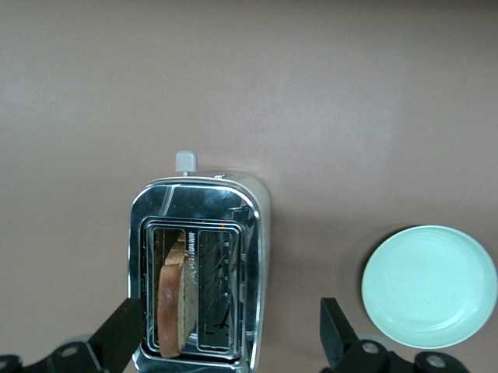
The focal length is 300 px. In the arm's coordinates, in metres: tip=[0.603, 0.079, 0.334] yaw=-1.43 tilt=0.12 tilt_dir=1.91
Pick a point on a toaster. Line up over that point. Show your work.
Toaster: at (254, 226)
Where the gripper would land: (259, 230)
Offset right in the image ~ -0.005 m
Offset up in the image ~ 0.006 m
Image right, in the arm's axes = (cos(yaw), sin(yaw)) = (cos(-1.43), sin(-1.43)) = (0.140, -0.990)
Image up, in the arm's axes = (-sin(yaw), cos(yaw)) = (0.990, 0.140)
Move = offset right * image right + offset up * image up = -0.005 * (0.140, -0.990) + 0.006 * (0.990, 0.140) = (0.005, 0.006) m
Target = tip + move = (0.603, 0.079) + (0.005, 0.006) = (0.608, 0.085) m
Distance to move = sqrt(0.005**2 + 0.006**2) = 0.008 m
Lined up before the move (within 0.02 m)? 0.008 < 0.02, so yes
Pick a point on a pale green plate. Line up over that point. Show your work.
Pale green plate: at (429, 286)
Where the gripper would land: (259, 230)
Offset right in the image ~ 0.256 m
Offset up in the image ~ -0.134 m
Image right, in the arm's axes = (cos(yaw), sin(yaw)) = (cos(-1.43), sin(-1.43)) = (0.140, -0.990)
Image up, in the arm's axes = (-sin(yaw), cos(yaw)) = (0.990, 0.140)
Move = offset right * image right + offset up * image up = 0.256 * (0.140, -0.990) + (-0.134) * (0.990, 0.140) = (-0.097, -0.272) m
Target = tip + move = (0.603, 0.079) + (-0.097, -0.272) = (0.506, -0.193) m
Distance to move = sqrt((-0.097)**2 + (-0.272)**2) = 0.289 m
Lined up before the move (within 0.02 m)? 0.289 >= 0.02, so no
